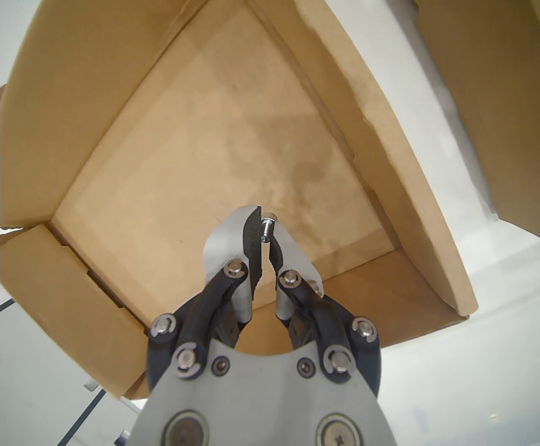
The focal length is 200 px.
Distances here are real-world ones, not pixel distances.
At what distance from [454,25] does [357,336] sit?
0.14 meters

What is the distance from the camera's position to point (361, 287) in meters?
0.14

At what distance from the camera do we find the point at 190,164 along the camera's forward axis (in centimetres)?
15.5

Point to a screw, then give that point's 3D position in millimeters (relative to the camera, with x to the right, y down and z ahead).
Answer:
(265, 230), at (1, 3, 122)

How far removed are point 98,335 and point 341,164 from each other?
28.8 centimetres

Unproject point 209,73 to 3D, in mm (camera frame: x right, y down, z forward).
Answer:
(-35, -100, 129)

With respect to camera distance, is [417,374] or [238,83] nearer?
[238,83]

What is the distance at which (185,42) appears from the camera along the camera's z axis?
0.407ft

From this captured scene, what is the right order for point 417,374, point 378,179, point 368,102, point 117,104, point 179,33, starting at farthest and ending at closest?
1. point 417,374
2. point 117,104
3. point 179,33
4. point 378,179
5. point 368,102

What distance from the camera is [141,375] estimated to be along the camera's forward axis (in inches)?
8.71

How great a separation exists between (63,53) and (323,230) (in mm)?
193

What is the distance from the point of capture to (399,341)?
0.10 m

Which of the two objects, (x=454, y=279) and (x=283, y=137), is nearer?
(x=454, y=279)

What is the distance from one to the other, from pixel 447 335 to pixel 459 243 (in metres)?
0.09

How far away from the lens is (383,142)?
0.07 meters

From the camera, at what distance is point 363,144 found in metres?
0.09

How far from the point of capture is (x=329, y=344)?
0.207ft

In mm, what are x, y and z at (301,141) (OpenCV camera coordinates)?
(25, -55, 131)
